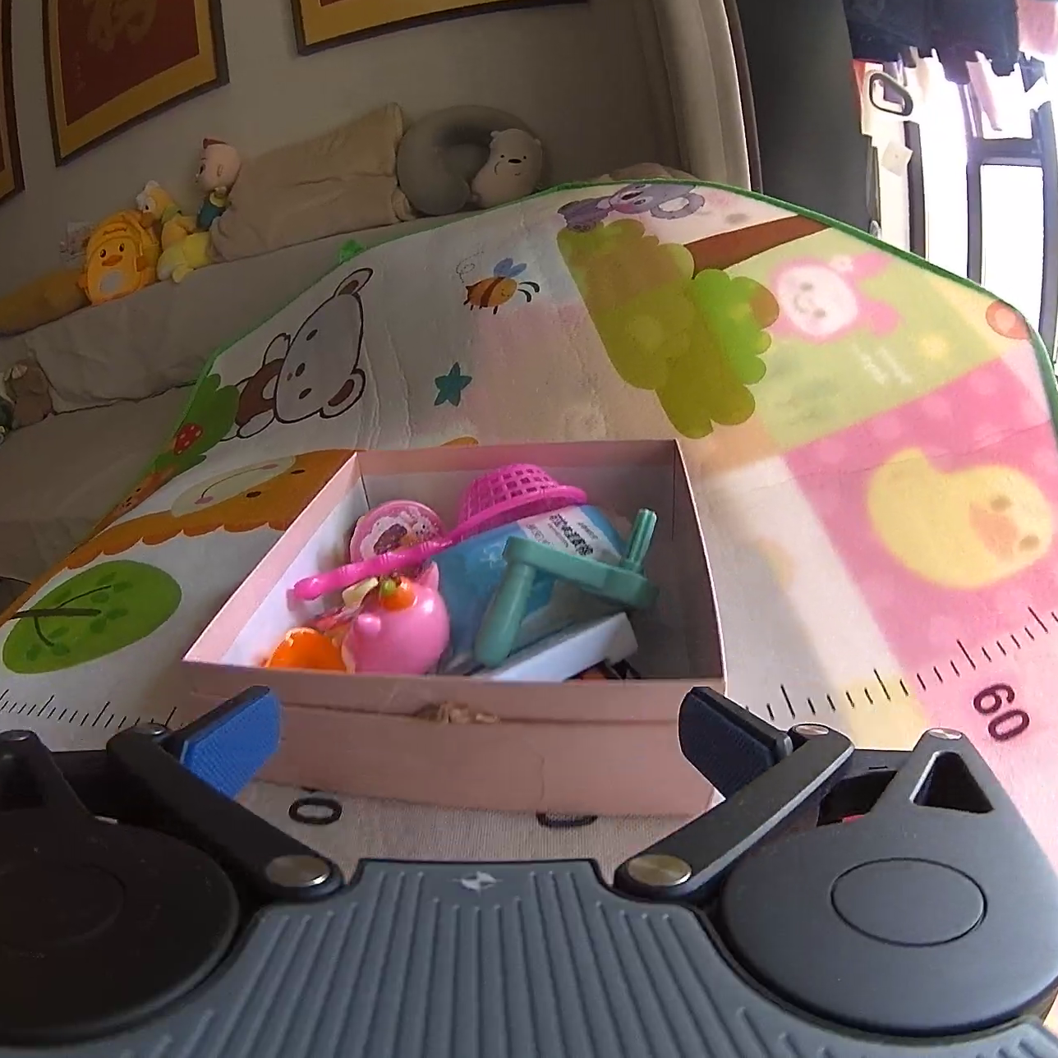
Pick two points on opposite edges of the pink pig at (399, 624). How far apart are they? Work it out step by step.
Actual span ≈ 4.1 cm
Endpoints: (347, 637), (448, 613)
Span in the image = sqrt((448 - 347)^2 + (637 - 613)^2) = 104 px
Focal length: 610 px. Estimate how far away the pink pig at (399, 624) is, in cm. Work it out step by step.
Depth = focal length * actual span / span in the image = 610 * 4.1 / 104 = 24.0 cm
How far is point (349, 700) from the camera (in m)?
0.199
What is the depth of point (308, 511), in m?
0.311
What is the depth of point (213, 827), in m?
0.062
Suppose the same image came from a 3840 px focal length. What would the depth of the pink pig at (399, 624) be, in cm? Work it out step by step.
Depth = focal length * actual span / span in the image = 3840 * 4.1 / 104 = 151.4 cm
